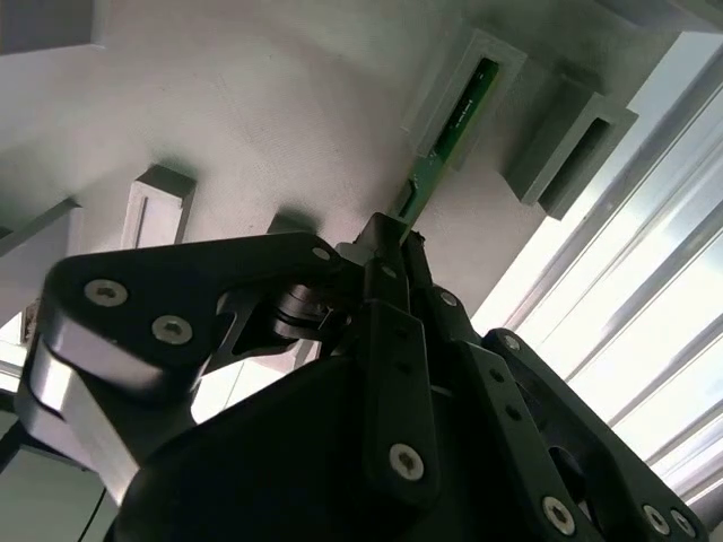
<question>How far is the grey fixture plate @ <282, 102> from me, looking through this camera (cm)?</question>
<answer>Estimated at 14.4 cm.</answer>
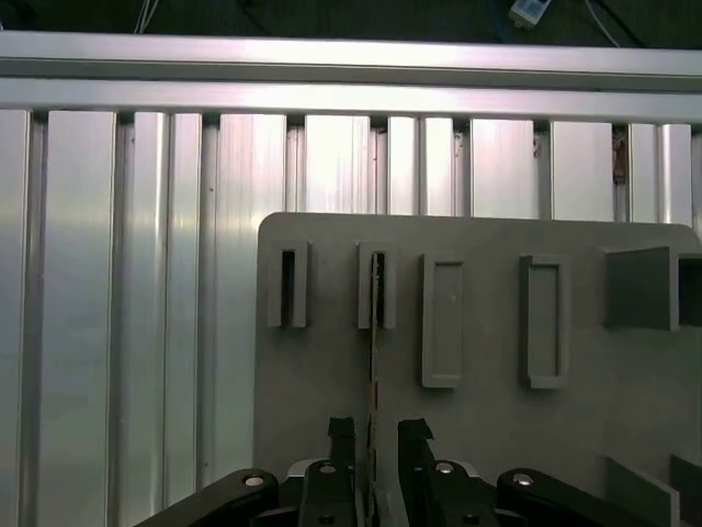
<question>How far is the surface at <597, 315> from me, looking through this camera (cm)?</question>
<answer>Estimated at 20.0 cm.</answer>
